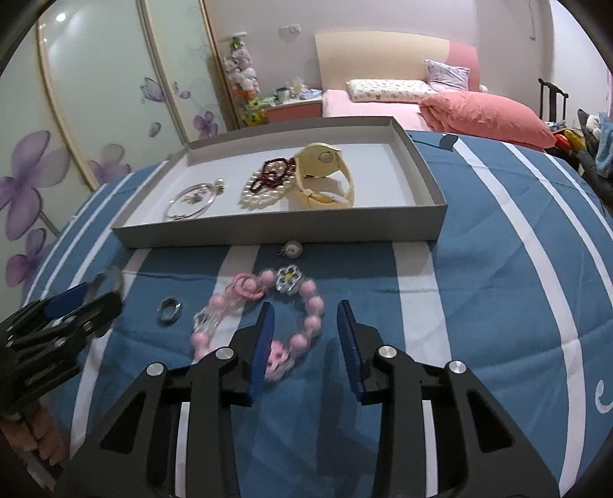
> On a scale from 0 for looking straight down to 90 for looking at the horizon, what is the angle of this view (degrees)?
~43 deg
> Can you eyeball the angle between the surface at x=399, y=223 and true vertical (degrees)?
~1 deg
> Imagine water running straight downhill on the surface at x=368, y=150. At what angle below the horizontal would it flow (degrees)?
~1 deg
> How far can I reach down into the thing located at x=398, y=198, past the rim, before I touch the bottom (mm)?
~33 millimeters
